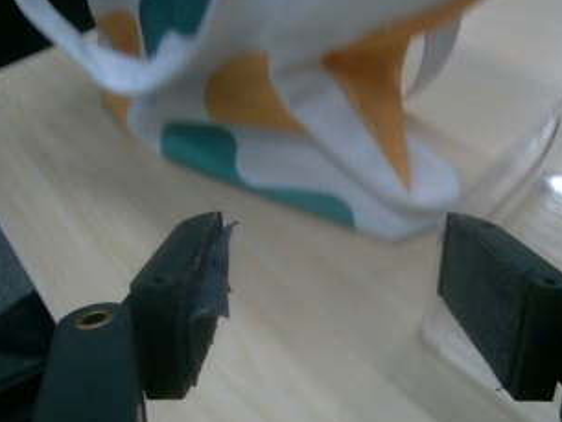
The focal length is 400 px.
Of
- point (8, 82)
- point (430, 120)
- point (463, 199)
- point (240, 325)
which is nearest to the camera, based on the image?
point (240, 325)

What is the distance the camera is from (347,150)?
0.788ft

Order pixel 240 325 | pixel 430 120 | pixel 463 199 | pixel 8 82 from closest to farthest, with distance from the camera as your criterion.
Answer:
pixel 240 325
pixel 463 199
pixel 430 120
pixel 8 82

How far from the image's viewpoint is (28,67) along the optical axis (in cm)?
45.5

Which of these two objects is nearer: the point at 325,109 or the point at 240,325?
the point at 240,325

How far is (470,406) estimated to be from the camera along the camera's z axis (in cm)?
16.8

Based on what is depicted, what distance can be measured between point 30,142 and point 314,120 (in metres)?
0.265

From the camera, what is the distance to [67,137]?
35.4cm

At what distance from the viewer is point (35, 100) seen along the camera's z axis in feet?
1.335

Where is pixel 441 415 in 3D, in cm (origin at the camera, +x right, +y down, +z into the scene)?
(6.8, 8.7, 16.7)

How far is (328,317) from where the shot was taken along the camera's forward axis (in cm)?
20.5

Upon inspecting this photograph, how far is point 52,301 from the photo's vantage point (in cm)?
24.2

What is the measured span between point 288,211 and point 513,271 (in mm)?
189

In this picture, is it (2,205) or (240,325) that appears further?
(2,205)

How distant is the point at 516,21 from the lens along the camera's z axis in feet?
1.182

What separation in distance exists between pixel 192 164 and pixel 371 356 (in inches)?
7.34

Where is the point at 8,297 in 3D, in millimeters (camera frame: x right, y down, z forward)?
(-696, 222, 1044)

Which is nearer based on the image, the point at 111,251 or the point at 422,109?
the point at 111,251

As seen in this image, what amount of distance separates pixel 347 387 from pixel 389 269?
6.7cm

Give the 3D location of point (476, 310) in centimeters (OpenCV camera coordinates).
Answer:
(4.1, 2.1, 8.3)

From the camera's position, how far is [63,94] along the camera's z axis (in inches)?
15.92

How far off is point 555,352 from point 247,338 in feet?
0.513

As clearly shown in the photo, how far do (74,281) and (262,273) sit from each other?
0.118 metres
